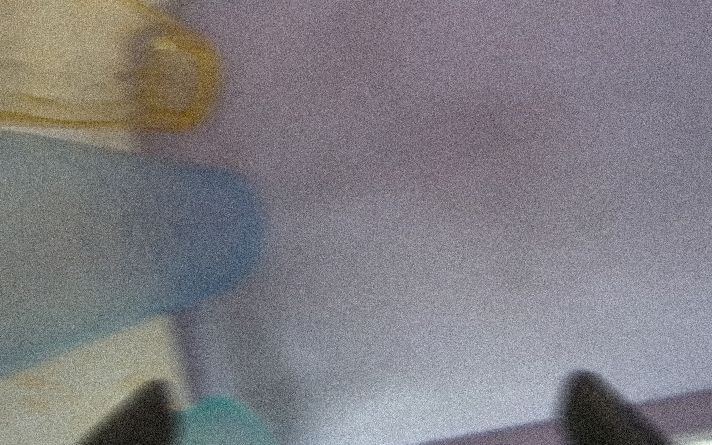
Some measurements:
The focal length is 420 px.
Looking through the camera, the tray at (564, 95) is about 17.0 centimetres away.
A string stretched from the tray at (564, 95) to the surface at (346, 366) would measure 15.7 centimetres.
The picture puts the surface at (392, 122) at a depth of 20.3 centimetres.
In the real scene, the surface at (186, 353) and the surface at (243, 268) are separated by 6.7 centimetres, point to point.
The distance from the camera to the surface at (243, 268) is 23.4 centimetres.
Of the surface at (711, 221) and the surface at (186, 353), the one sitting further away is the surface at (186, 353).
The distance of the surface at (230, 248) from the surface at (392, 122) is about 9.9 centimetres.
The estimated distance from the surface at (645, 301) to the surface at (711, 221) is 3.6 centimetres.
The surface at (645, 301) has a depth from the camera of 16.5 centimetres.
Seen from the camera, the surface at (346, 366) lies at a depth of 22.1 centimetres.
